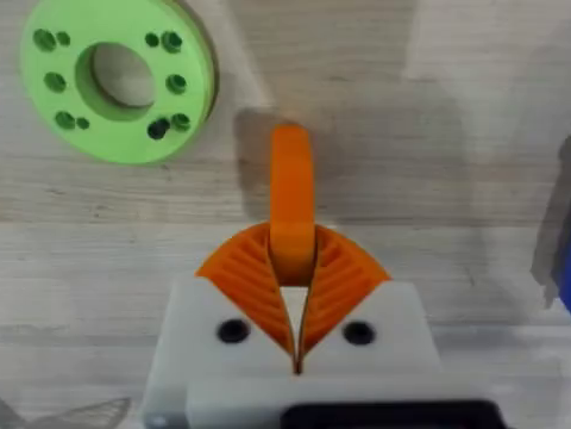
closest between pixel [98, 41] and pixel [325, 144] = pixel [98, 41]
closest between pixel [184, 203] and pixel [212, 93] = pixel [212, 93]
closest between pixel [482, 116] and pixel [471, 312] = pixel [482, 116]
viewer distance to pixel [173, 188] = 26.1 cm
